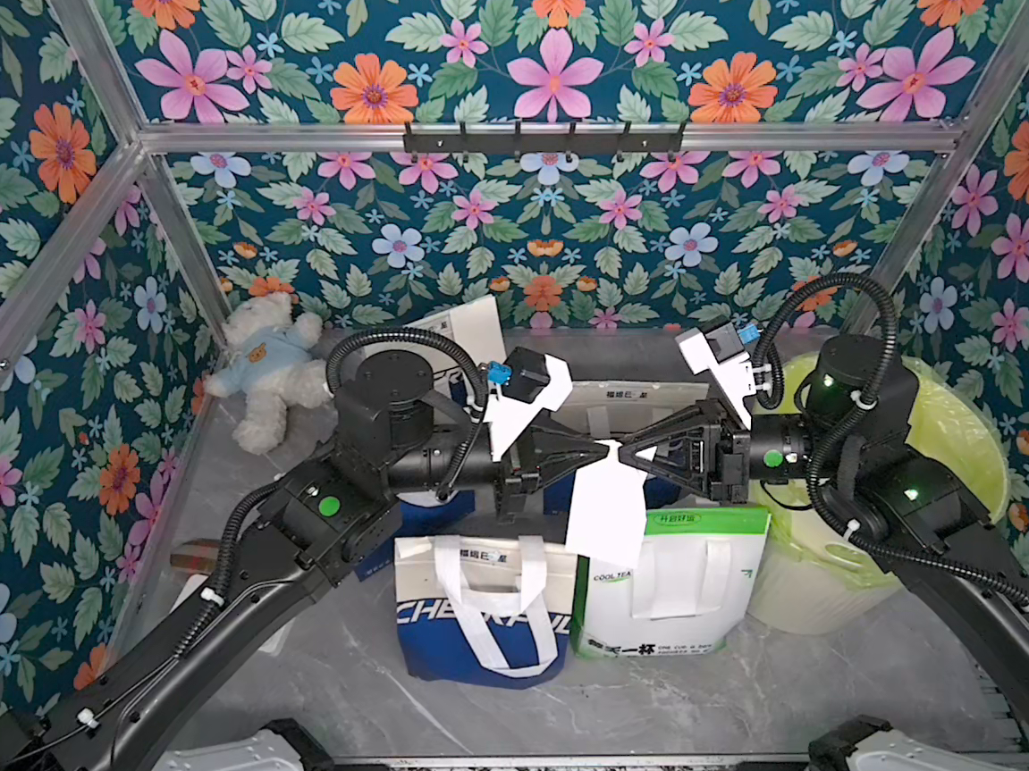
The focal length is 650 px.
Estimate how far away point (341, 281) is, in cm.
117.7
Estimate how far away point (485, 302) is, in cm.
90.3
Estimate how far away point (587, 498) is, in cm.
61.3
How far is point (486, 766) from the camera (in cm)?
78.4
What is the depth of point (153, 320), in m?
1.04
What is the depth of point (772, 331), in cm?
53.3
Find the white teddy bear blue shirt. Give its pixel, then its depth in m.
(268, 360), 1.064 m
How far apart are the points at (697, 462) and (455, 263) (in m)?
0.70
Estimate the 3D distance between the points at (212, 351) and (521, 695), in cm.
83.4
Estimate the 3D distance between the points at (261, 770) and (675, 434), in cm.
47.5
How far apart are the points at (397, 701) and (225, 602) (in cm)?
46.6
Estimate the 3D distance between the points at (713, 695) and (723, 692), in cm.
1.3
